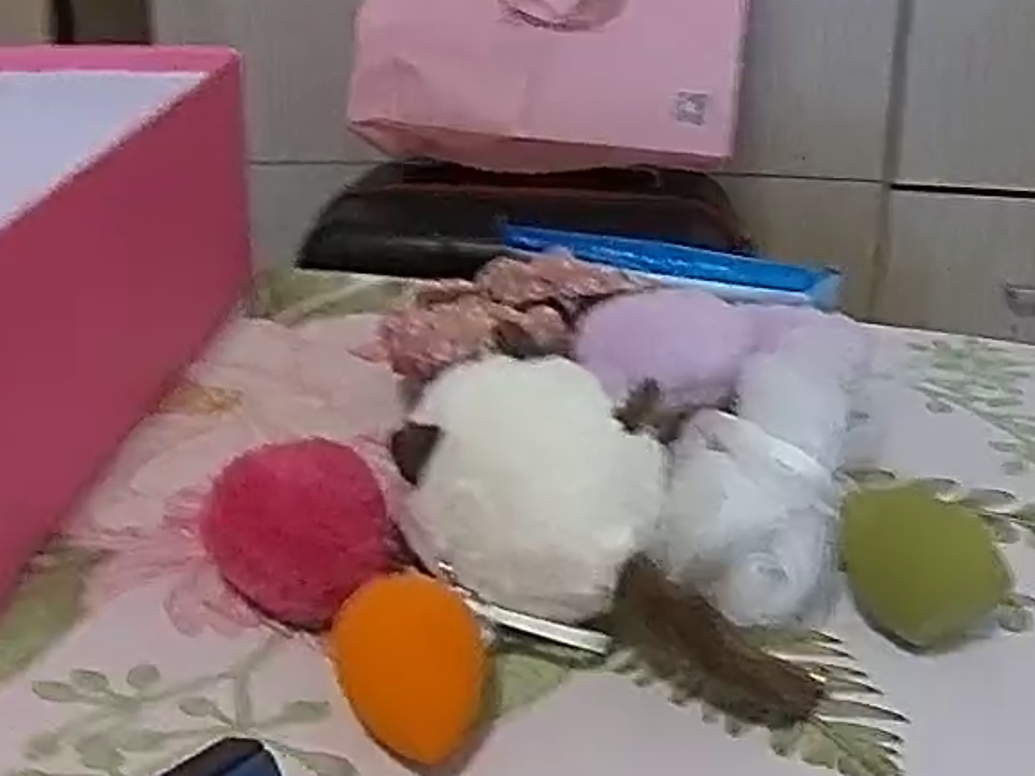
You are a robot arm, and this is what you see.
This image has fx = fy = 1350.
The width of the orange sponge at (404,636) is four centimetres.
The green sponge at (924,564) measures four centimetres across.
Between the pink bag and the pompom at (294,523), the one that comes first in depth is the pompom.
